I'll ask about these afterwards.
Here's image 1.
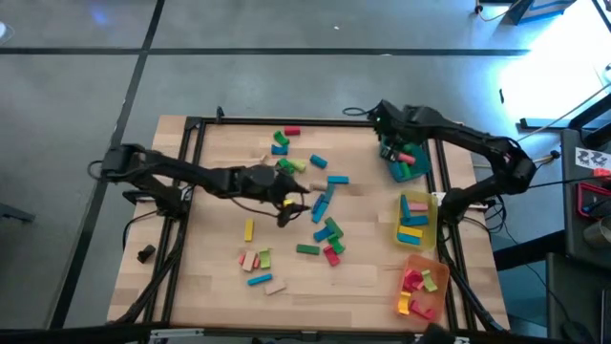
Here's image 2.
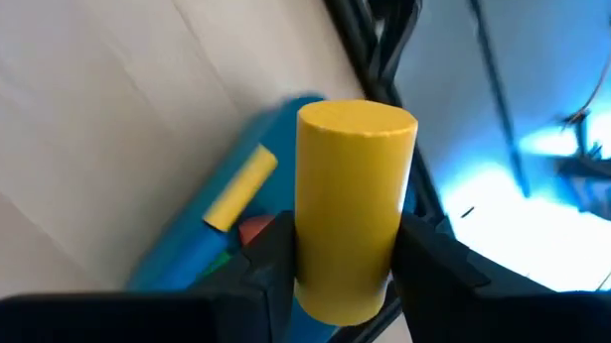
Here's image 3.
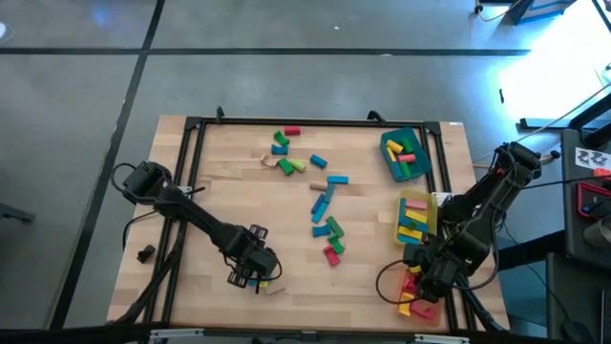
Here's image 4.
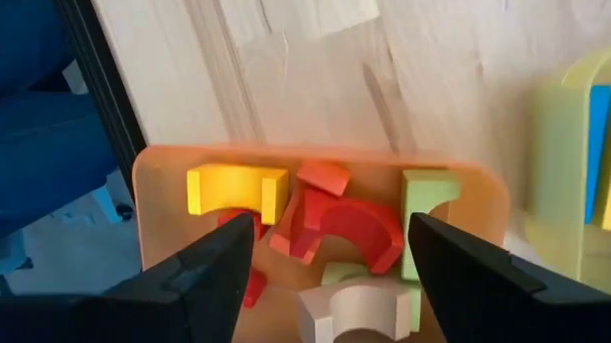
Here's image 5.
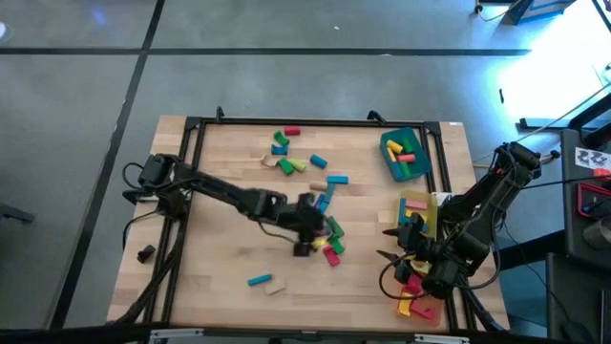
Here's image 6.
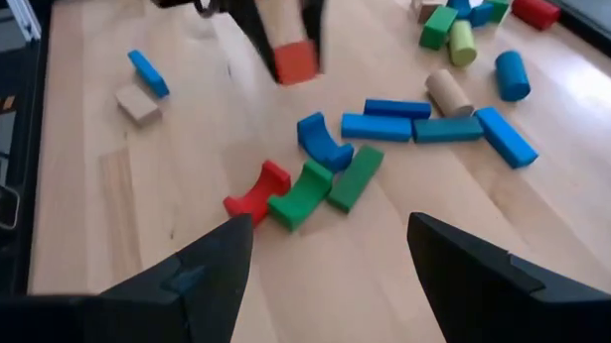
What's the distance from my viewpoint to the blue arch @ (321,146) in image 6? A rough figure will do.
34 centimetres
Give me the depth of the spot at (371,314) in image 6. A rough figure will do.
26 centimetres
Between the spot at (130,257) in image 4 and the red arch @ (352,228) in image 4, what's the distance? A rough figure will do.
133 centimetres
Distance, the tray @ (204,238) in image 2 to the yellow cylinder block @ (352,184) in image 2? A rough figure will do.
13 centimetres
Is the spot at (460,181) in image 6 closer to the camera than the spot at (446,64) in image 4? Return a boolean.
false
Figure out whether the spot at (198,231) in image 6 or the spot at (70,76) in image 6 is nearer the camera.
the spot at (198,231) in image 6
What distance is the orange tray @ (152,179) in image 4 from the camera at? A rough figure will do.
18 centimetres
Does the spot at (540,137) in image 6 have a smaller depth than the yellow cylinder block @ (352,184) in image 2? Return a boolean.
false
